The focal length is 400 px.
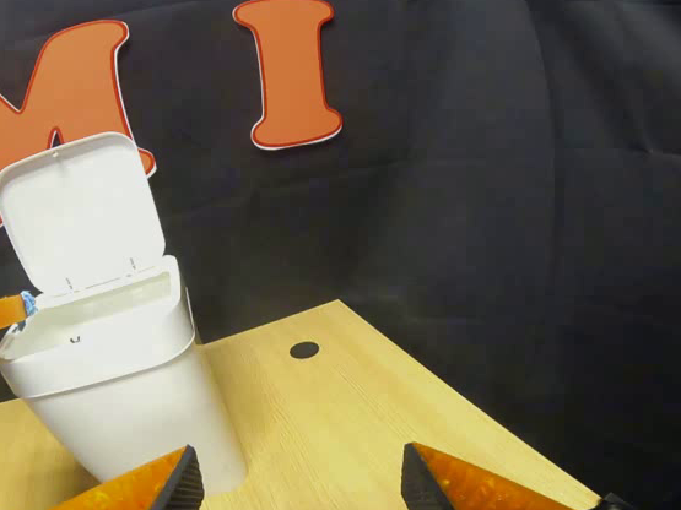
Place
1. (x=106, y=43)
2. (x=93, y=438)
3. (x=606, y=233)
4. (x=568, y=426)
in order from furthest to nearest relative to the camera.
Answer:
(x=568, y=426), (x=606, y=233), (x=106, y=43), (x=93, y=438)

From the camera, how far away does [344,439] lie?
1.533 ft

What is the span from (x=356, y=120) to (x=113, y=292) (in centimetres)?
50.4

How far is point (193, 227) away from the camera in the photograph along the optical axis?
0.62m

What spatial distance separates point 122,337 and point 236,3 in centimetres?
56.3

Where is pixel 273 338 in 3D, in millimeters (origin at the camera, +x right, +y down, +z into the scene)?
(-132, 189, 758)

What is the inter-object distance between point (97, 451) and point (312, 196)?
1.831 feet

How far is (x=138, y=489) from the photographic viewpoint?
0.09m

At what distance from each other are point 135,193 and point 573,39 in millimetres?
720

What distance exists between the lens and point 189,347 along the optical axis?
33.1cm

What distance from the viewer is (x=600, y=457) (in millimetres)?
667

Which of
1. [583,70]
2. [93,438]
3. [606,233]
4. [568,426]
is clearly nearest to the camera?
[93,438]

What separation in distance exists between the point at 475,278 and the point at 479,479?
712 mm

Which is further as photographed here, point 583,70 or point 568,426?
point 568,426

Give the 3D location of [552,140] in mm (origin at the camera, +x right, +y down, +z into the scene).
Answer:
(367, -227, 582)

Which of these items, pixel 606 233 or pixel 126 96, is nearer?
pixel 126 96

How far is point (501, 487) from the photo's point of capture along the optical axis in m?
0.10

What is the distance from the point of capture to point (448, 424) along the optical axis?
459 mm

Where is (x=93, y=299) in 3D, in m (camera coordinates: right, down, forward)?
(-0.314, 0.060, 0.432)

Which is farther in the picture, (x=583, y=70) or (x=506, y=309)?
(x=506, y=309)

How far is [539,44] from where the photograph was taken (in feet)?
1.70

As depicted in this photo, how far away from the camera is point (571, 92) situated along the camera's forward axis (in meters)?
0.52

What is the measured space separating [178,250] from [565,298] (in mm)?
710
